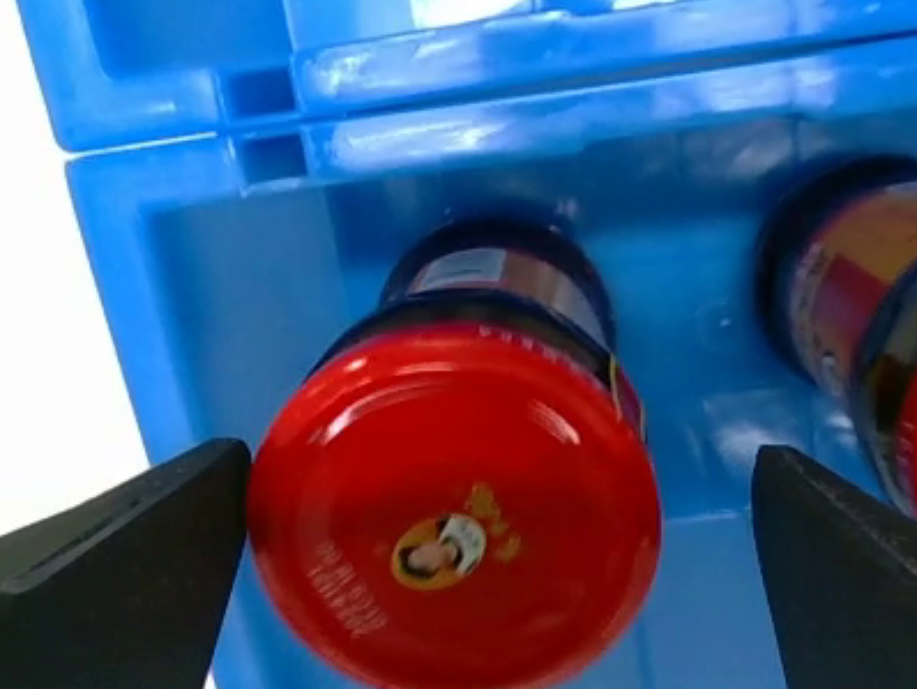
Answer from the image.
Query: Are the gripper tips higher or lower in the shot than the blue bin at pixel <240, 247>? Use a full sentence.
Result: The gripper tips are lower in the shot.
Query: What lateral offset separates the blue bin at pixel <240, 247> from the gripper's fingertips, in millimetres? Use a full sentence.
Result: The left/right gap between the gripper fingers and the blue bin at pixel <240, 247> measures 58 mm to the left.
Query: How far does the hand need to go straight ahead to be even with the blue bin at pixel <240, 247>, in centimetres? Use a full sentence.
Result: Depth-wise, along the approach, the blue bin at pixel <240, 247> lies in front of the fingers by 6.1 cm.
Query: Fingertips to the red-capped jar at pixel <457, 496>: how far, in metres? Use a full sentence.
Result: Measured from the fingertips, the red-capped jar at pixel <457, 496> is 0.020 m away.
